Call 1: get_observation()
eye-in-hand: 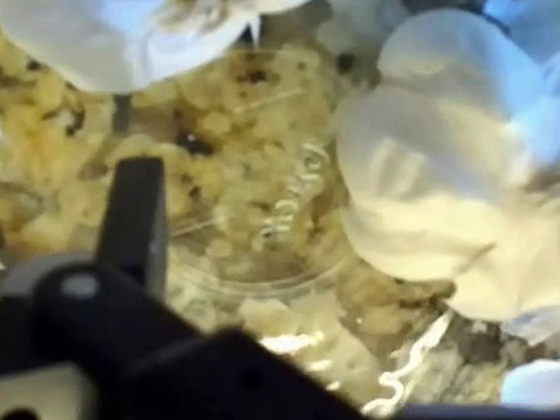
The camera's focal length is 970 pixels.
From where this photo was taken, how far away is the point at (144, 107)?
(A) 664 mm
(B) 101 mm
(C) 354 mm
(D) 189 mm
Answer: (D) 189 mm
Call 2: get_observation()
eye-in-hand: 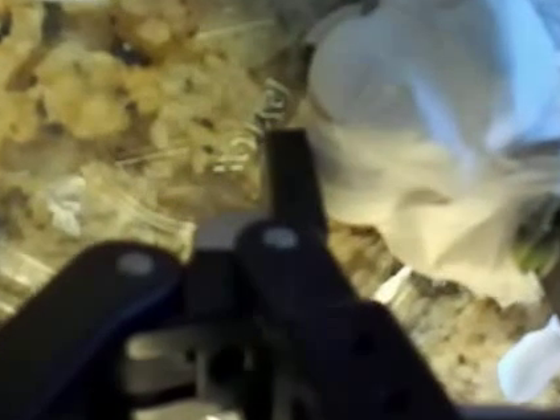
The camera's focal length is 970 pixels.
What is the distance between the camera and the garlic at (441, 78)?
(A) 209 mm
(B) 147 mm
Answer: (B) 147 mm
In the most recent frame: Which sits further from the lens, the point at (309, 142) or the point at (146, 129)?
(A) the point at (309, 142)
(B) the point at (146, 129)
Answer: (B) the point at (146, 129)
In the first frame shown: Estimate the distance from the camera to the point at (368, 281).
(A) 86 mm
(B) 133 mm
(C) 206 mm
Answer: (C) 206 mm
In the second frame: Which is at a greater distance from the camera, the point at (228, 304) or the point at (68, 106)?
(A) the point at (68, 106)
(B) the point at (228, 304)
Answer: (A) the point at (68, 106)
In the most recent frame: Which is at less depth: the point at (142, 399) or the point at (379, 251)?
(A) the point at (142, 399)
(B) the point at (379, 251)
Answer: (A) the point at (142, 399)
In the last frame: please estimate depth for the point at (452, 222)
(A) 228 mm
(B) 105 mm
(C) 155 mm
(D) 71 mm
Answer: (C) 155 mm
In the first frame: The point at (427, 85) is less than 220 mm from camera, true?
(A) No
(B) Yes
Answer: (B) Yes
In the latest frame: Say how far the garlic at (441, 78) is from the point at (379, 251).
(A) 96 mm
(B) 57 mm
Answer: (B) 57 mm
